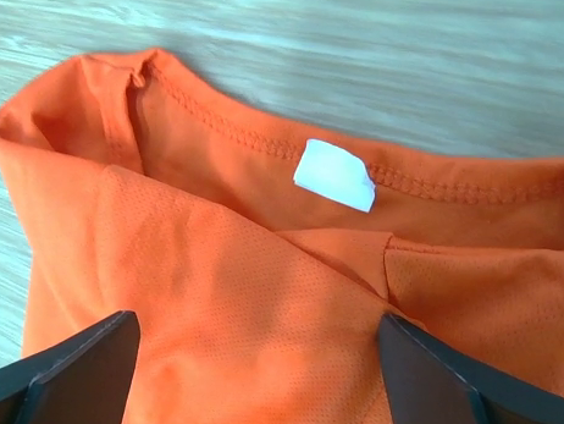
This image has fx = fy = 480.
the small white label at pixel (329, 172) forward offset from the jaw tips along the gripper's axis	34 mm
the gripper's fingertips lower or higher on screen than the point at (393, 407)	higher
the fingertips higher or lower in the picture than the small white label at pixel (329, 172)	lower
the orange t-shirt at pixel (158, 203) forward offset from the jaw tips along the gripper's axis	34 mm
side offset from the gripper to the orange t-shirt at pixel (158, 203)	left 32 mm
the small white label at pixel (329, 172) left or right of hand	right
